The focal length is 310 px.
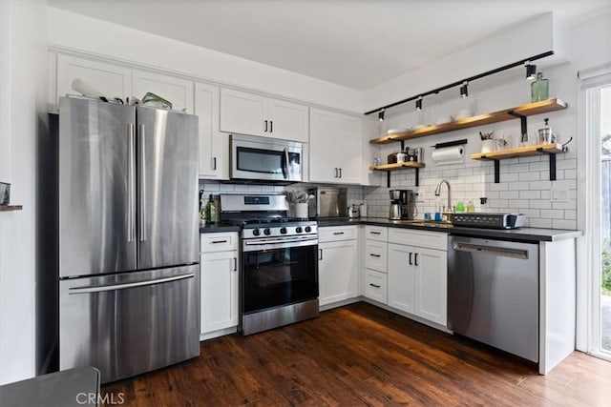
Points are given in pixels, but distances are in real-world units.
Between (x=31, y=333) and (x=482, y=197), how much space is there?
12.0ft

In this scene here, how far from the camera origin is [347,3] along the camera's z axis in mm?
2230

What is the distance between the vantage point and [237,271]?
2.76m

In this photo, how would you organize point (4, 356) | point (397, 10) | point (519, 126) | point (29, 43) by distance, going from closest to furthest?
point (4, 356) → point (29, 43) → point (397, 10) → point (519, 126)

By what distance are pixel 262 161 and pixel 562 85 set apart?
2.67 meters

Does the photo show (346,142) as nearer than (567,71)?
No

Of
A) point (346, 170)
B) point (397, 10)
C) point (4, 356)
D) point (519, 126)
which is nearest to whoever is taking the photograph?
point (4, 356)

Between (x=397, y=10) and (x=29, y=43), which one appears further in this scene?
(x=397, y=10)

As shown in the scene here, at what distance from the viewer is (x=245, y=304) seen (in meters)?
2.76

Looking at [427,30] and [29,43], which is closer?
[29,43]

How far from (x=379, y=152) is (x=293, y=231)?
1919 millimetres

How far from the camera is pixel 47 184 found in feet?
7.27

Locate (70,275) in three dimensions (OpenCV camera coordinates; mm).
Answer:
(-1458, 449, 1935)

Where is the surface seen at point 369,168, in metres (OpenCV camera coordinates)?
(0.84, -0.46, 4.07)

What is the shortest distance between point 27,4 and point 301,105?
7.63 feet

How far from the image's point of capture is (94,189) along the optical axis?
198cm

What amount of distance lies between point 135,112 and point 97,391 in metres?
1.81

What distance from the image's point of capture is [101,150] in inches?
78.5

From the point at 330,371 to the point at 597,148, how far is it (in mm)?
2628

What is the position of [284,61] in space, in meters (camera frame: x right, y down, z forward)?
(-0.21, -1.43, 3.14)

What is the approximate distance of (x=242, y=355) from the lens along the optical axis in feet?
7.95

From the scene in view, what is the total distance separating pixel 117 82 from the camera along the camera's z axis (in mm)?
2510

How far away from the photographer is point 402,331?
112 inches
